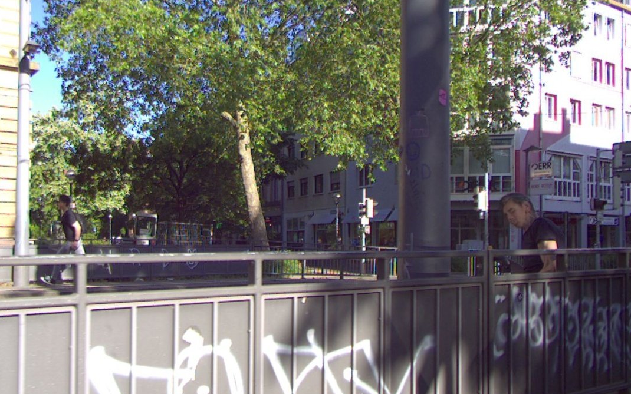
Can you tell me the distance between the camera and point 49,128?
60.5 meters

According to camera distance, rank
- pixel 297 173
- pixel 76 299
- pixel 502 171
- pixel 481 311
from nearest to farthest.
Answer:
pixel 481 311
pixel 76 299
pixel 502 171
pixel 297 173

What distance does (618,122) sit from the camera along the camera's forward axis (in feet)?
133

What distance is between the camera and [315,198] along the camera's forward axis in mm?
46519

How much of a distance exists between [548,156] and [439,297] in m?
32.3

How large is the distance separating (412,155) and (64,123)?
210ft

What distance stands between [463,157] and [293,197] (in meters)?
20.2

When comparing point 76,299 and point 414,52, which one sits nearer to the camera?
point 414,52

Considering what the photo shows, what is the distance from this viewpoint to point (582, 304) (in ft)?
12.3

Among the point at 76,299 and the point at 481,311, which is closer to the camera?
the point at 481,311

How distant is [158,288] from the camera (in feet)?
35.8

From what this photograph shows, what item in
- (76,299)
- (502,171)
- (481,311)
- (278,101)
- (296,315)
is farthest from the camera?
(502,171)

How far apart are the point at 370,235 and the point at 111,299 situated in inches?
1168

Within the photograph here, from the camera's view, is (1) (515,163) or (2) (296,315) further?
(1) (515,163)

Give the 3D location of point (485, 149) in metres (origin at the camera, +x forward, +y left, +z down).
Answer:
(31.60, -8.54, -2.33)

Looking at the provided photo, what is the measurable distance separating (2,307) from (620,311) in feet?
28.8

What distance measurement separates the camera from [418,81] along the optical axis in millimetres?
3141

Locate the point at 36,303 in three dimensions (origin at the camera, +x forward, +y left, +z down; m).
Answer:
(9.40, 4.81, 1.76)

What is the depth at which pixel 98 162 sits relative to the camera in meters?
29.5

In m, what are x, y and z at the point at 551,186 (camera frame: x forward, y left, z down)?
(36.03, -13.37, -0.52)

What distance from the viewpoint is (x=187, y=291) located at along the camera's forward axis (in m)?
11.4

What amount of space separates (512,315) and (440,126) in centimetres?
106

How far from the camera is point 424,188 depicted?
3.13 meters
